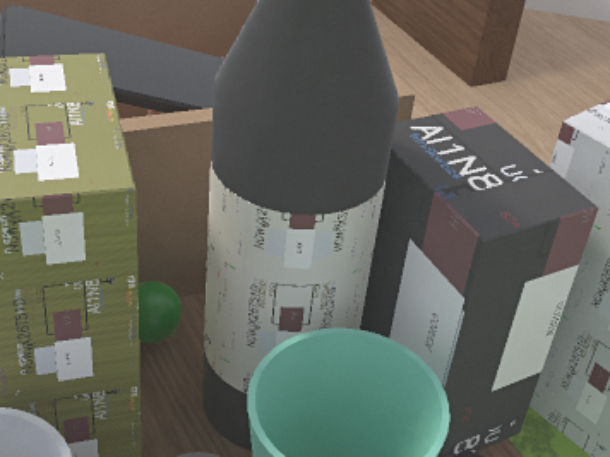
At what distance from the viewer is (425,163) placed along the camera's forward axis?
388 millimetres

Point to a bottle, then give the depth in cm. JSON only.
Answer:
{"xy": [300, 118], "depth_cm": 32.8}

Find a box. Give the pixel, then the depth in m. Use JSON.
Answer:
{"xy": [43, 252], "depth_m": 0.323}

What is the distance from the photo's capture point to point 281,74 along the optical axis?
0.33m

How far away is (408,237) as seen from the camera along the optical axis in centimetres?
39.9

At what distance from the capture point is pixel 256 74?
33.1cm

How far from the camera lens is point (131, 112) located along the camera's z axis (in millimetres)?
656

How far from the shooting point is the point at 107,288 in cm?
34.2

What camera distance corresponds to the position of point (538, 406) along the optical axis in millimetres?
477

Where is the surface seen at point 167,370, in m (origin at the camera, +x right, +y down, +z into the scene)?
(-0.073, 0.075, 0.482)

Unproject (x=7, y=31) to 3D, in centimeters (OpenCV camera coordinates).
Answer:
(-16.0, -10.6, 48.1)

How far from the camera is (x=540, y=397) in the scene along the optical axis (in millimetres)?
473
